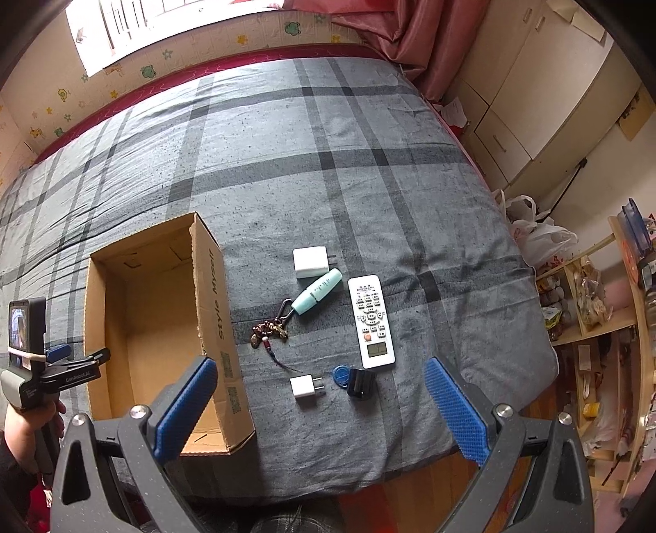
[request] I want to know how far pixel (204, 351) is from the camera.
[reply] Approximately 23.5 centimeters
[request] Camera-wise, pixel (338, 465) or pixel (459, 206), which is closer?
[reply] Pixel (338, 465)
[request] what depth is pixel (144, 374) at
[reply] Approximately 31.8 centimeters
